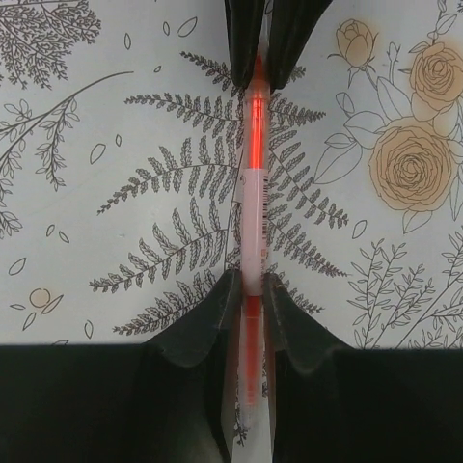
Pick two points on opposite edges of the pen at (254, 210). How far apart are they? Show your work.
Physical size ~ 15.0 cm
Edges: (250, 427), (257, 54)
Size in pixels = sqrt((257 - 250)**2 + (427 - 54)**2) = 373 px
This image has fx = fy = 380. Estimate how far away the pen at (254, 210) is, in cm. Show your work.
Distance = focal length * physical size / size in pixels = 380 * 15.0 / 373 = 15.3 cm
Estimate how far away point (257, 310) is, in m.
0.151
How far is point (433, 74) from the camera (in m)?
0.162
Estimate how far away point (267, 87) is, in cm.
14.3
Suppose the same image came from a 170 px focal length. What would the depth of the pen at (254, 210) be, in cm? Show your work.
Distance = focal length * physical size / size in pixels = 170 * 15.0 / 373 = 6.8 cm
